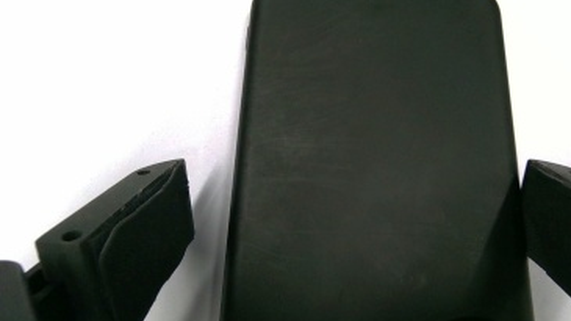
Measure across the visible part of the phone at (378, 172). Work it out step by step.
Actual span ≈ 7.6 cm
Endpoints: (235, 172), (517, 172)
Span in the image = 517 − 235 = 282 px
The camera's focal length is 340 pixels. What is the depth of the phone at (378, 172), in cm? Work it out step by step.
Depth = focal length × actual span / span in the image = 340 × 7.6 / 282 = 9.2 cm
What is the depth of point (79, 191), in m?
0.098
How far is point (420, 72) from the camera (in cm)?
9.8
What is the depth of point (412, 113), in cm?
9.5
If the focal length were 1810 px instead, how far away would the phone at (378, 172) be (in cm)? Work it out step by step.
Depth = focal length × actual span / span in the image = 1810 × 7.6 / 282 = 48.8 cm
